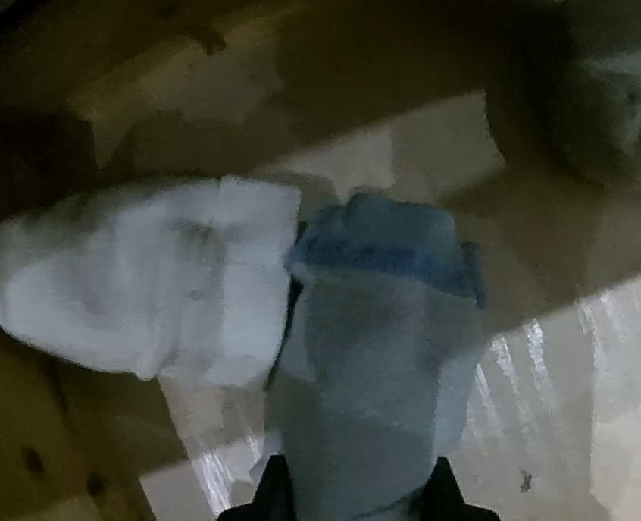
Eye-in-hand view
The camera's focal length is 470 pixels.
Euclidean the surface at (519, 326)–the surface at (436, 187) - 5 centimeters
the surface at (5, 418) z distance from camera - 10 centimeters
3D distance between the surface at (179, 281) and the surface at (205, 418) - 6 centimeters
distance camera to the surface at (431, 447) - 10 centimeters
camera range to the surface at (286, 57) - 16 centimeters
